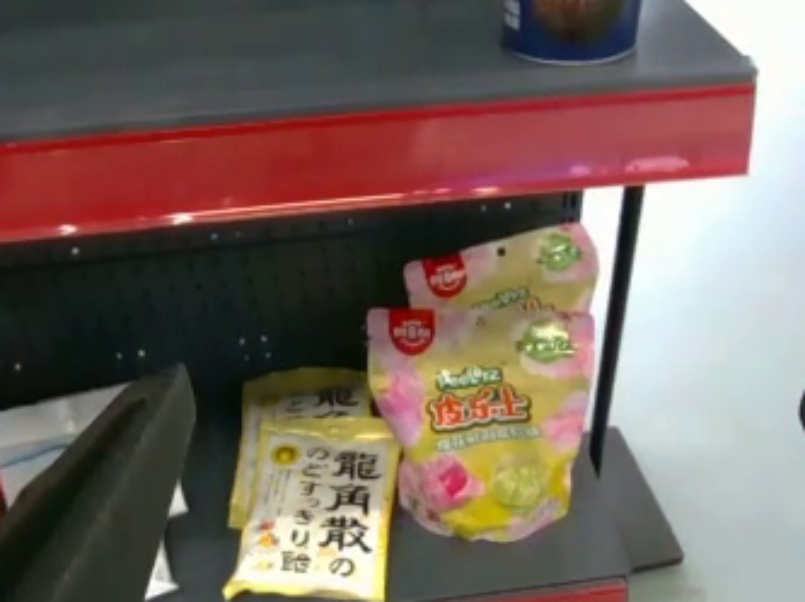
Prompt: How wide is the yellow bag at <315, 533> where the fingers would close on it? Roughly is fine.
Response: roughly 12 centimetres

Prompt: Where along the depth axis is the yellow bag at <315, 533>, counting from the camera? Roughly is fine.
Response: roughly 68 centimetres

